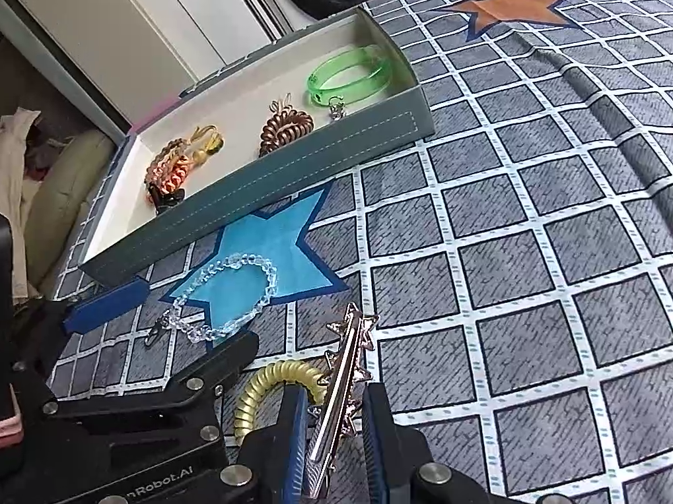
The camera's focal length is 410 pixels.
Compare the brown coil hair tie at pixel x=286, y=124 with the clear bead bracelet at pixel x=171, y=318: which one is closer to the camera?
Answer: Should be the clear bead bracelet.
